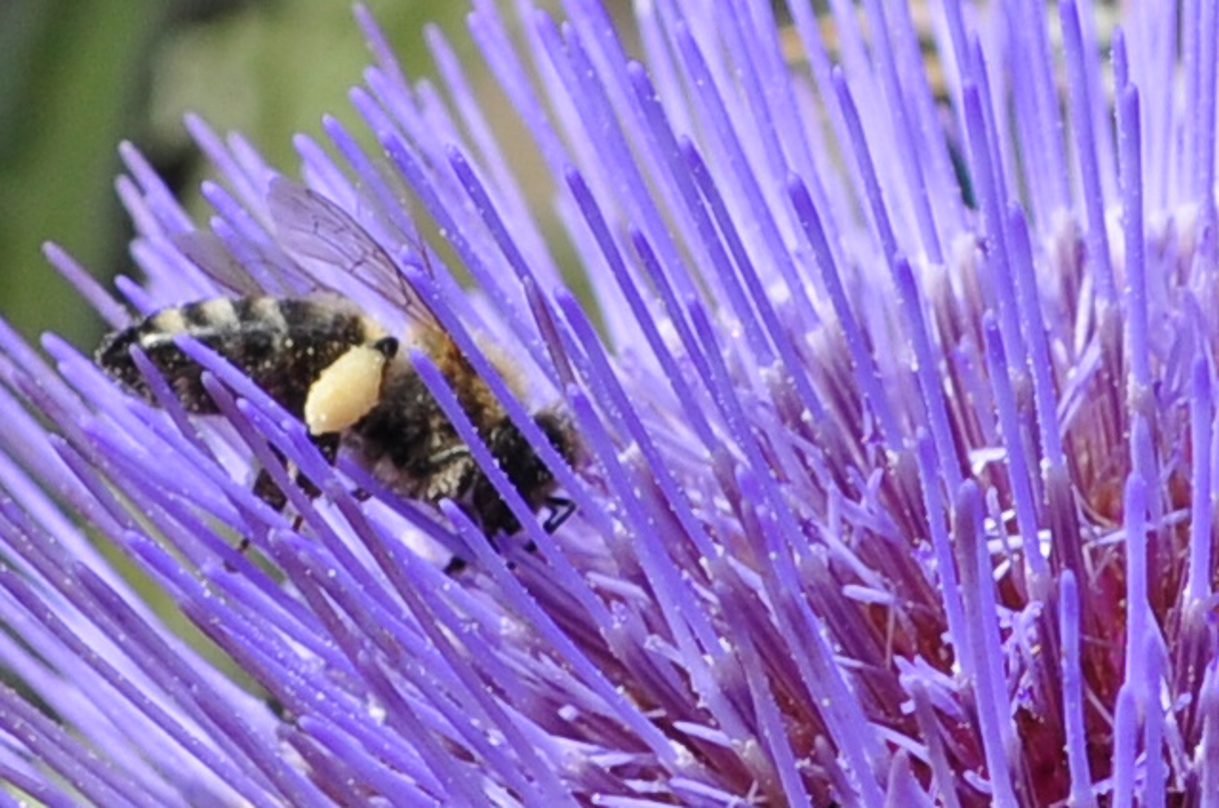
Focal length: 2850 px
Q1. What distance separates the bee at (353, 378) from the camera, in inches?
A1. Close to 2.8in.

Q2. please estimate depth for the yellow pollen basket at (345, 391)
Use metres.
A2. The yellow pollen basket at (345, 391) sits about 0.072m away.

